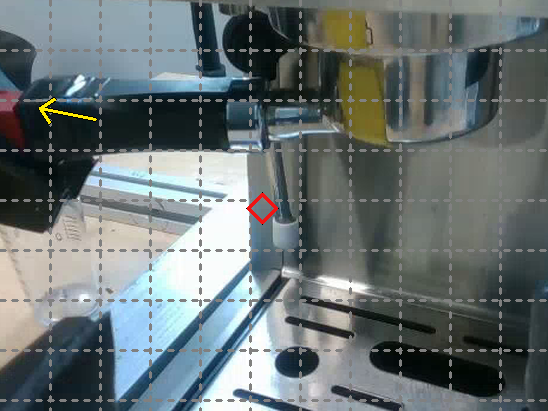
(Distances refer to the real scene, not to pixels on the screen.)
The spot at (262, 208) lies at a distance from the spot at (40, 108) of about 0.141 meters.
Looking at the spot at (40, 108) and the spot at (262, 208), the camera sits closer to the spot at (40, 108).
